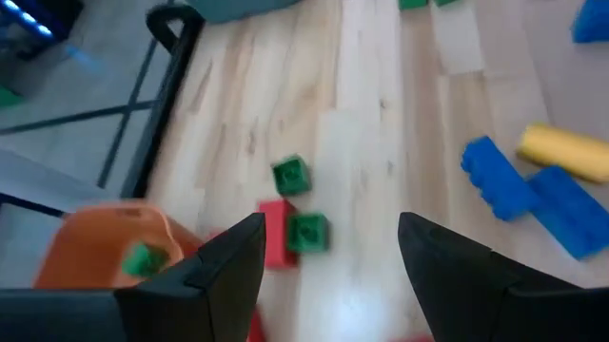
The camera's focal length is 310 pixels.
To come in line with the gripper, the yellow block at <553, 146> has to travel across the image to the left.
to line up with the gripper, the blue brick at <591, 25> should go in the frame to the left.
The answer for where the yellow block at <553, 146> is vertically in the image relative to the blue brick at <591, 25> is down.
